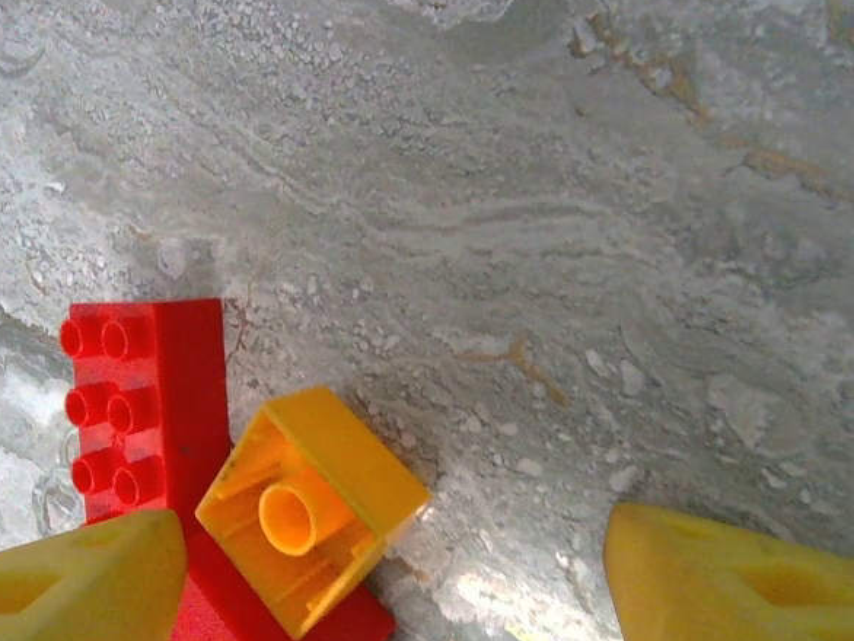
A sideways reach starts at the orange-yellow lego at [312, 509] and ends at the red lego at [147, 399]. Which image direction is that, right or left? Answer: left
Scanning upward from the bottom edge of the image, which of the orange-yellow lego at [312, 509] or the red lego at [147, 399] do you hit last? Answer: the red lego
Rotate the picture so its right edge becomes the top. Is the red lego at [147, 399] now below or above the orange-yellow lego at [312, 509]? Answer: below
